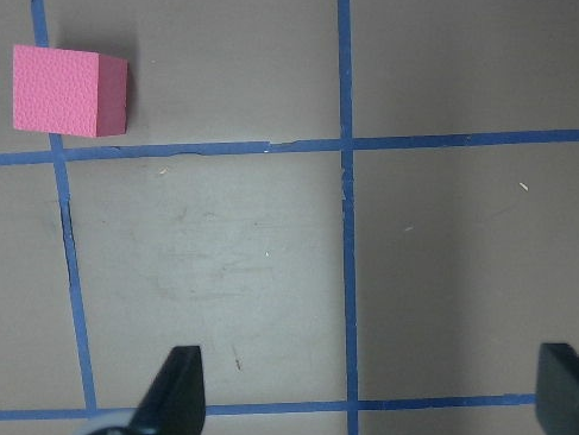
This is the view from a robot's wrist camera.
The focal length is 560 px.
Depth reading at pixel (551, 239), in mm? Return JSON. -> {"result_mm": 461}
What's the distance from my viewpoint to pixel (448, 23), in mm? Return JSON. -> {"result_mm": 431}
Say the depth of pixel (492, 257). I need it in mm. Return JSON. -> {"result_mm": 468}
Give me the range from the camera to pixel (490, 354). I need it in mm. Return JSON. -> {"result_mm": 487}
